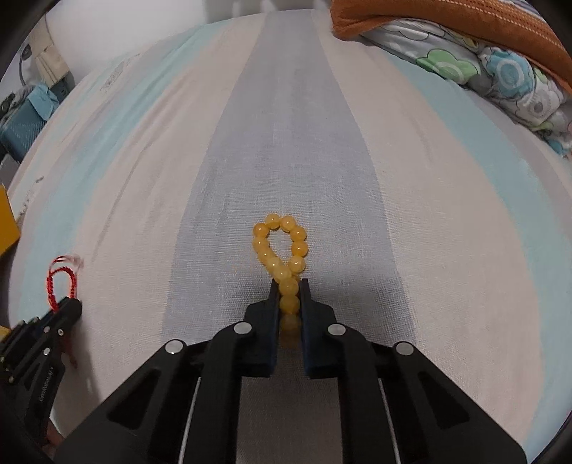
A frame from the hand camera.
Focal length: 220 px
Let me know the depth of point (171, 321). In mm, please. 112 millimetres.
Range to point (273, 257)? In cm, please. 12.7 centimetres.
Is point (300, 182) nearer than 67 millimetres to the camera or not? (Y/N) N.
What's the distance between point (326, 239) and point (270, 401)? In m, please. 0.101 metres.
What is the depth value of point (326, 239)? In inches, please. 5.4 inches.
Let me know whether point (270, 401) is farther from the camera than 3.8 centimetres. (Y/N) Y.
